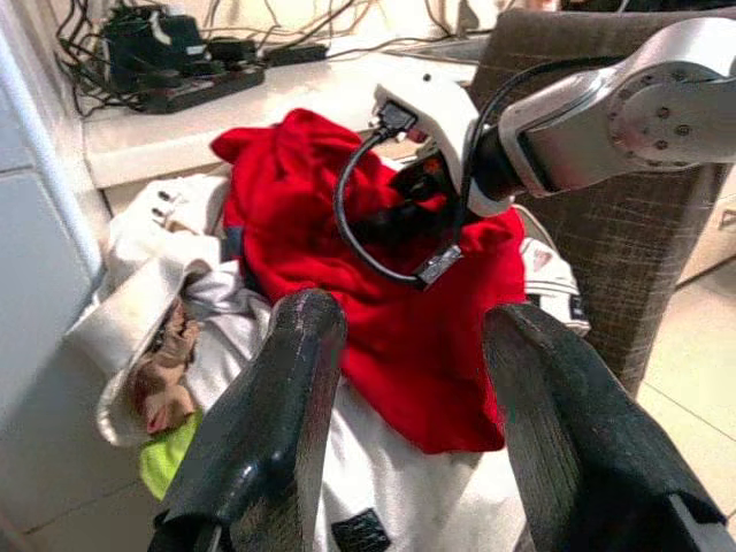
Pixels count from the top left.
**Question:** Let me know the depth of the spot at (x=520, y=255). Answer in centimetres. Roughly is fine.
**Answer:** 33 centimetres

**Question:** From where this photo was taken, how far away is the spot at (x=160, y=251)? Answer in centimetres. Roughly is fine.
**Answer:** 29 centimetres

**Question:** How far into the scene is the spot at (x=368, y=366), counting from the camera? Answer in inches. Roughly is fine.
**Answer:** 11 inches

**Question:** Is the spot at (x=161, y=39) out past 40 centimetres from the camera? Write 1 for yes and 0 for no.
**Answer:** 1

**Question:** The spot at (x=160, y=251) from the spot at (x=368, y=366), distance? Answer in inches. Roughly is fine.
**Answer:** 6 inches

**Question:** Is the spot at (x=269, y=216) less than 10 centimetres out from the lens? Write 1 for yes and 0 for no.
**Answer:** 0

